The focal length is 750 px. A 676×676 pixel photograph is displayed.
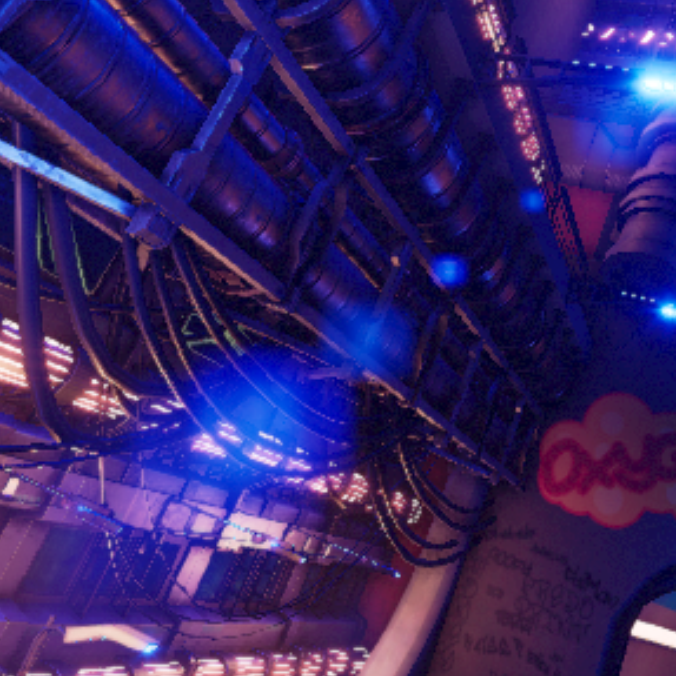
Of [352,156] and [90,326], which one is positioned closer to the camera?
[90,326]

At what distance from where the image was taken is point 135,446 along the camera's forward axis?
985 cm

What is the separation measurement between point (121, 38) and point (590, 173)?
78.7ft

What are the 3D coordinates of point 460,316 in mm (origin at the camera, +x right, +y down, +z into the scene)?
(2839, -522, 17109)

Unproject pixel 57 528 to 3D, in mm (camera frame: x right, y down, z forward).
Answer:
(-4652, 3159, 15097)

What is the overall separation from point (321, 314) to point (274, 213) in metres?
2.35

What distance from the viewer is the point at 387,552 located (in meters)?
26.5

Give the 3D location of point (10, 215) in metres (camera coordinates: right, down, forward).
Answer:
(-4.70, -1.92, 12.28)

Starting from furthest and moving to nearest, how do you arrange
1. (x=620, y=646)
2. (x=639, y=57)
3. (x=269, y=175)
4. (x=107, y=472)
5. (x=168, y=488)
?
(x=639, y=57) → (x=620, y=646) → (x=168, y=488) → (x=107, y=472) → (x=269, y=175)

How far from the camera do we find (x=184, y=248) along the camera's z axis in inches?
359

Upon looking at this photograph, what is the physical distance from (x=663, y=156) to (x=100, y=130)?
1941cm

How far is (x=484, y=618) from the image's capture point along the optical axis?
22985mm

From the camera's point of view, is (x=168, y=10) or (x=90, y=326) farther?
(x=90, y=326)

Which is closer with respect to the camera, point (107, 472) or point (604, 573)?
point (107, 472)

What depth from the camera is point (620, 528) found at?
72.3ft

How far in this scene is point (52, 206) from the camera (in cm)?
831

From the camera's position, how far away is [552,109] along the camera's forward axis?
97.8 feet

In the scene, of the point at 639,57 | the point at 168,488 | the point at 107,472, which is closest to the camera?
the point at 107,472

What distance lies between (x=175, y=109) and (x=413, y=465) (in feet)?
37.3

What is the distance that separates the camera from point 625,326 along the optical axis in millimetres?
23778

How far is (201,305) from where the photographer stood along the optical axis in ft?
30.6

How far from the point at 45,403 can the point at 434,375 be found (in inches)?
332

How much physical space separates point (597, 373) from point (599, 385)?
396 mm
